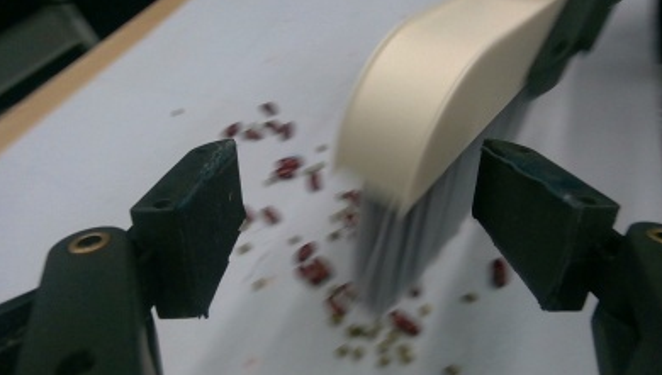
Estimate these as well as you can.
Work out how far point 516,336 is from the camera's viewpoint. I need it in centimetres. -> Approx. 17.0 cm
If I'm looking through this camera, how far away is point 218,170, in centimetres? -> Approx. 9.4 cm
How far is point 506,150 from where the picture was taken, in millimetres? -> Approx. 97 mm
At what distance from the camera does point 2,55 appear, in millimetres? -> Approx. 1352 mm
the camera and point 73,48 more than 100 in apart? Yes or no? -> No
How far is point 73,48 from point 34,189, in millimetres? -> Approx. 1634 mm
